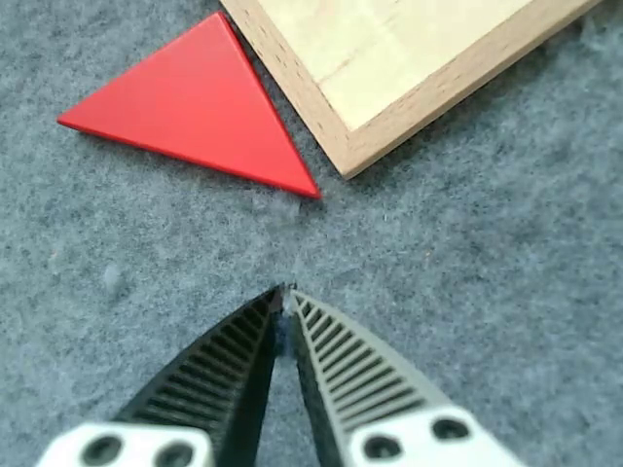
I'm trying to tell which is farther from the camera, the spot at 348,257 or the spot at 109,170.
the spot at 109,170
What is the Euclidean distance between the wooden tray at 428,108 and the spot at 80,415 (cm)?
approximately 15.4 cm
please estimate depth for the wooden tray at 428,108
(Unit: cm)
approximately 12.4 cm
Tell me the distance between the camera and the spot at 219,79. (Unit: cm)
approximately 13.9 cm
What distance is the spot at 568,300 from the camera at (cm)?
approximately 12.2 cm
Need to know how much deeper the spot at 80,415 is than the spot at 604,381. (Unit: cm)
approximately 3.6 cm
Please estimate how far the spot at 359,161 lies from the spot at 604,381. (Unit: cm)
approximately 8.9 cm
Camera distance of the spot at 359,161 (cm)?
approximately 12.8 cm
